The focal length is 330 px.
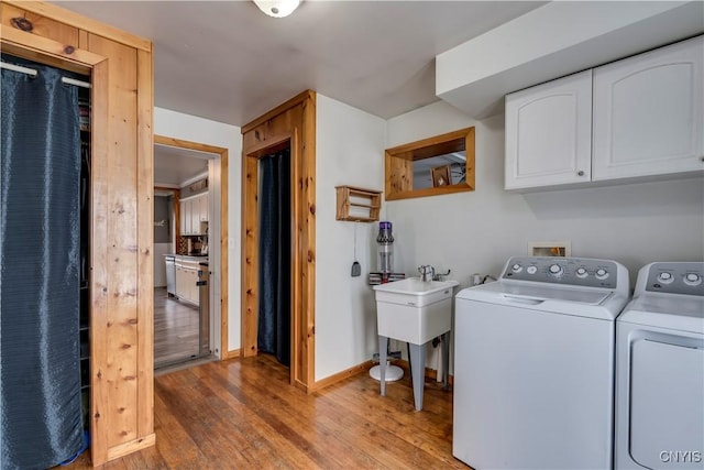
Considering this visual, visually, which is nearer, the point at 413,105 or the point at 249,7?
the point at 249,7

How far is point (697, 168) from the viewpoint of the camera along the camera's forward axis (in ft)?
4.59

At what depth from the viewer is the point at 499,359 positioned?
5.16 feet

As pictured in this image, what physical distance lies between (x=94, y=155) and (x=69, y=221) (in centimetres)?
37

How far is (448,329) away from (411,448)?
0.92 m

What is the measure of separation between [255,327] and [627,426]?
2.98 m

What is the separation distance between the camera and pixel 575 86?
5.64 ft

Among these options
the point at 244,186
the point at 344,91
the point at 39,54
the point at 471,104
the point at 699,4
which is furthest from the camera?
the point at 244,186

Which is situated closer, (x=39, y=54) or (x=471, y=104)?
(x=39, y=54)

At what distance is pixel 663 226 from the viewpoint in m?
1.76

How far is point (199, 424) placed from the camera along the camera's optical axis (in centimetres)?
210

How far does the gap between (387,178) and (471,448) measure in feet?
7.28

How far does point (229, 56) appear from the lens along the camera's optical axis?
2.04 metres

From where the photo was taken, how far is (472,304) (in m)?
1.68

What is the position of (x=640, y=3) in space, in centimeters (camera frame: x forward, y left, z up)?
(133, -117, 94)

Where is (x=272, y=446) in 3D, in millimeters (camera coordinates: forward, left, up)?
(1878, 459, -1215)

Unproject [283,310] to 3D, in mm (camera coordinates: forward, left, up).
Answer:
(3180, 670, -740)

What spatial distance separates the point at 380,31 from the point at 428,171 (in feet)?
10.7

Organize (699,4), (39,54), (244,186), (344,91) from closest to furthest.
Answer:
(699,4) → (39,54) → (344,91) → (244,186)

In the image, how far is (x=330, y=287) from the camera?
2.71m

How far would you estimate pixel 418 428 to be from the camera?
2059 millimetres

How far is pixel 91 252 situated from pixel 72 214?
24 cm
